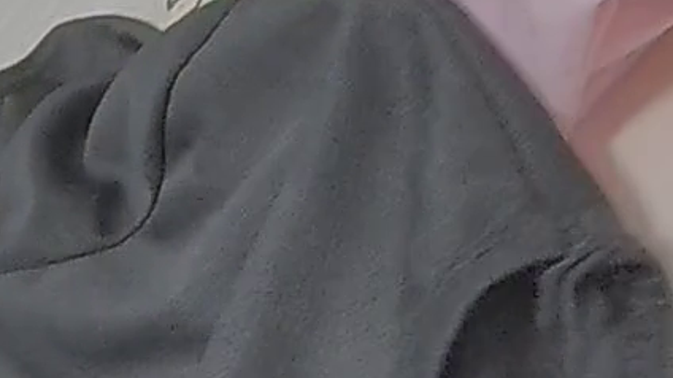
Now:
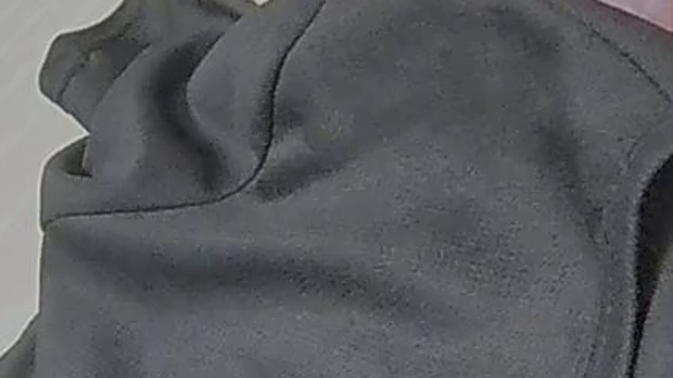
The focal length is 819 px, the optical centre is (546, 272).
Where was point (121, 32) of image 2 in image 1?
[38, 72]
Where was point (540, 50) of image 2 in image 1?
[453, 93]
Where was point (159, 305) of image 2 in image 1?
[53, 375]
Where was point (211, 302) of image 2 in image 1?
out of view
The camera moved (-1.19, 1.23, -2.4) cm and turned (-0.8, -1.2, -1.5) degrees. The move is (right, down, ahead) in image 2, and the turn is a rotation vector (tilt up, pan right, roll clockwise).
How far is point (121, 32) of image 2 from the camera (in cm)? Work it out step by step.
Same point in image 1: (38, 72)
Lens distortion: too large to triangulate
Depth ~ 29.2 cm
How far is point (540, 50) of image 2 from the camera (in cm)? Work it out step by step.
Same point in image 1: (453, 93)
Lens distortion: small
Corrected for the turn = (453, 93) rotated by (0.8, 1.2, 1.5) degrees = (475, 79)
Parallax in x = 475 - 540 = -65 px
Pixels from centre = 475 - 546 = -71 px
Depth = (focal length * move right - pixels from centre * move ahead) / parallax = (819 * (-1.19) - (-71) * (-2.4)) / (-65) = (-974.61 - 170.4) / (-65) = -1145.01 / (-65) = 17.6 cm
